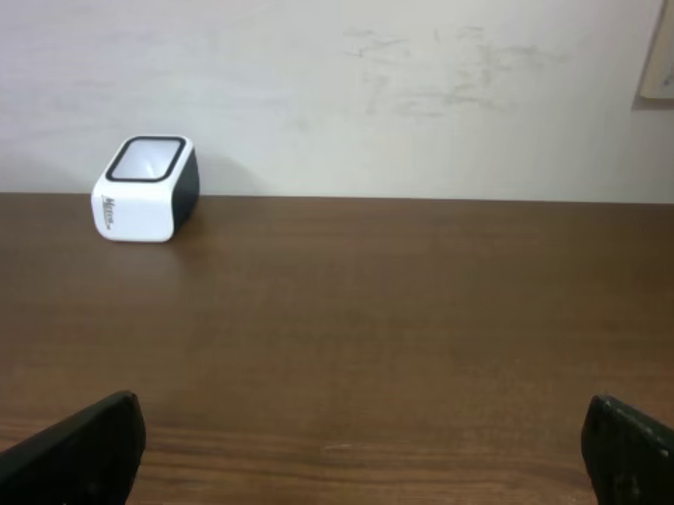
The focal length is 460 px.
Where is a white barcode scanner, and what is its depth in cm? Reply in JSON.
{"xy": [145, 195], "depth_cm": 48.7}
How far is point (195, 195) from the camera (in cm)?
58.9
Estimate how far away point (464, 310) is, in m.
0.411
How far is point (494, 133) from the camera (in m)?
0.590
